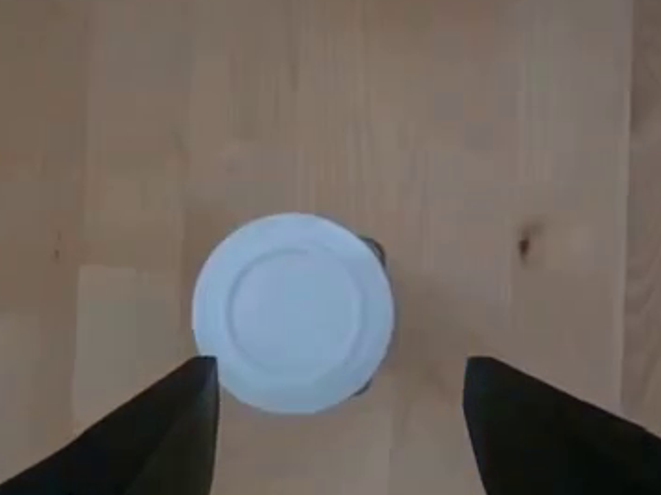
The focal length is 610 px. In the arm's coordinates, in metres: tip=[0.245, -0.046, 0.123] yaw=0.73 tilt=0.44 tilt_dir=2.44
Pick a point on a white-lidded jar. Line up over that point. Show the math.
White-lidded jar: at (295, 311)
Going straight down, the gripper lands at: (342, 380)
Error right in the image ≈ -0.011 m
Error up in the image ≈ 0.015 m
Image right, in the arm's axes = (cos(yaw), sin(yaw)) = (cos(0.73), sin(0.73)) = (0.745, 0.667)
Image up, in the arm's axes = (-sin(yaw), cos(yaw)) = (-0.667, 0.745)
Move = error right × image right + error up × image up = -0.011 × (0.745, 0.667) + 0.015 × (-0.667, 0.745) = (-0.018, 0.004) m
Goal = tip + move = (0.245, -0.046) + (-0.018, 0.004) = (0.227, -0.042) m
Length of the move = √((-0.018)² + 0.004²) = 0.018 m
Already lined up (within 0.02 m)? 0.018 < 0.02, so yes
